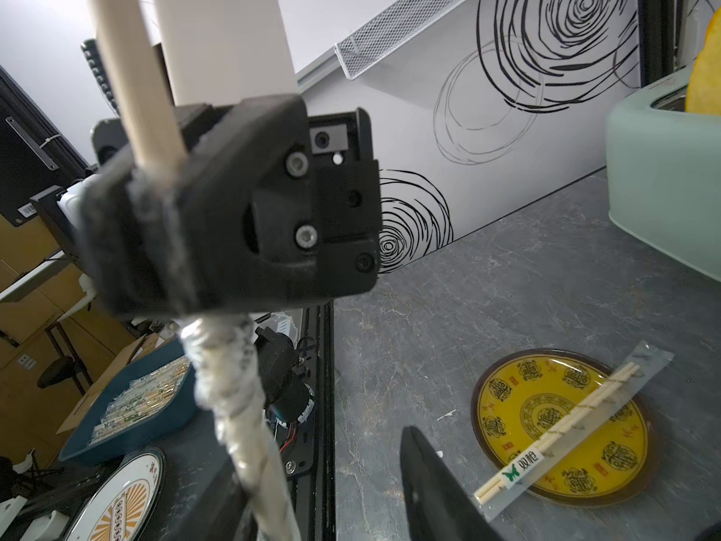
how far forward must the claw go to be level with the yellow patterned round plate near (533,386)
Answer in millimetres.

Approx. 192 millimetres

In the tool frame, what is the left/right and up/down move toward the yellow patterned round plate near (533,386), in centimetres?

Right 22.8 centimetres and down 17.6 centimetres

